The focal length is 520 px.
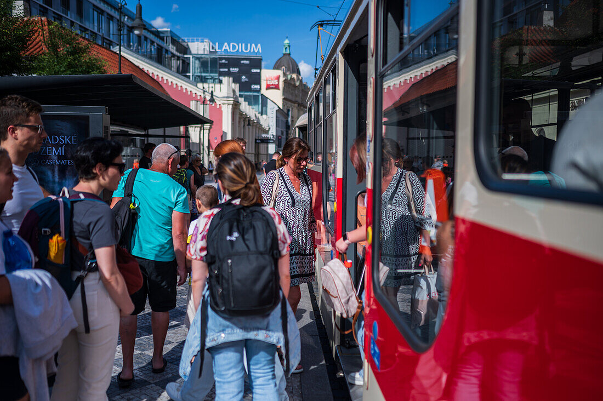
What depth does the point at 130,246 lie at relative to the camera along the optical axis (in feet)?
12.9

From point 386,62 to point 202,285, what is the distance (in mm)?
1441

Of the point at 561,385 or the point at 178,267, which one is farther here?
the point at 178,267

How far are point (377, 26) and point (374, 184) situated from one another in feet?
2.56

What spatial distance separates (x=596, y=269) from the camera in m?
0.89

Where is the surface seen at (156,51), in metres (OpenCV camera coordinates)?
(-16.42, -16.91, 58.34)

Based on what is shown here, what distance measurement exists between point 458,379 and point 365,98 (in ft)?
10.7

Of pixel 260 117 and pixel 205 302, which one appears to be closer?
pixel 205 302

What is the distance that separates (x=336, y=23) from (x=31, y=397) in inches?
148

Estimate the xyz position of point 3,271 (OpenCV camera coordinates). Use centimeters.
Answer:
(-117, 28, 201)

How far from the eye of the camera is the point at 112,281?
2.60 meters

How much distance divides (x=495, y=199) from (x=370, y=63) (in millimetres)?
1606

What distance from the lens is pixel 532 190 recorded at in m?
1.10

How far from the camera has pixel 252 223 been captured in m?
2.43

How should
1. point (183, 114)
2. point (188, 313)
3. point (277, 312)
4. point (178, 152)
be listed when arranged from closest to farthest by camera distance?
point (277, 312) < point (188, 313) < point (178, 152) < point (183, 114)

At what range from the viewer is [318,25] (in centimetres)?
685

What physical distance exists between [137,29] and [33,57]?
3188 mm

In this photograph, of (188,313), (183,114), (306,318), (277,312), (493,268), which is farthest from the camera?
(183,114)

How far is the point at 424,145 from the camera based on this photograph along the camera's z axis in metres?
2.42

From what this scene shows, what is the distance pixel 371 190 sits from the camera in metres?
2.62

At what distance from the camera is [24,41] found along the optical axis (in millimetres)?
14109

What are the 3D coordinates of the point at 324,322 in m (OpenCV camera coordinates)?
(0.22, 1.20, 5.09)

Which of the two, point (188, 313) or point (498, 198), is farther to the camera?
point (188, 313)
